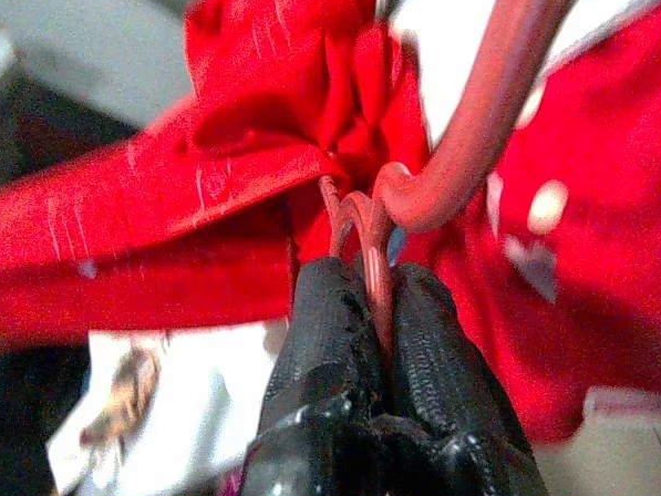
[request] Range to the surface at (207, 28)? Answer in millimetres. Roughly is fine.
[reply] From where the picture was taken, the surface at (207, 28) is about 267 millimetres away.
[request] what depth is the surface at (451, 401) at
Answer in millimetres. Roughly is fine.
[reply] Measured from the camera, the surface at (451, 401) is 61 millimetres away.
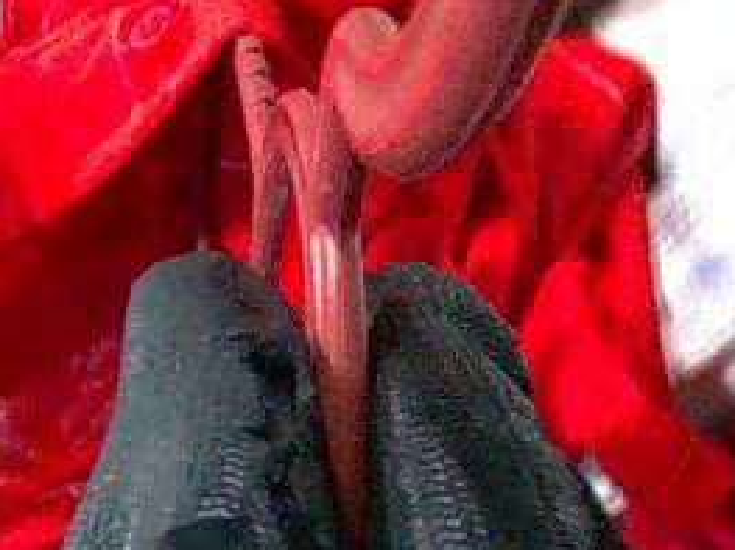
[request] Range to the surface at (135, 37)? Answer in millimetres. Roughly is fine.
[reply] From where the picture was taken, the surface at (135, 37) is about 230 millimetres away.
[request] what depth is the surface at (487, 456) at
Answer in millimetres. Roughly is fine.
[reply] Measured from the camera, the surface at (487, 456) is 70 millimetres away.
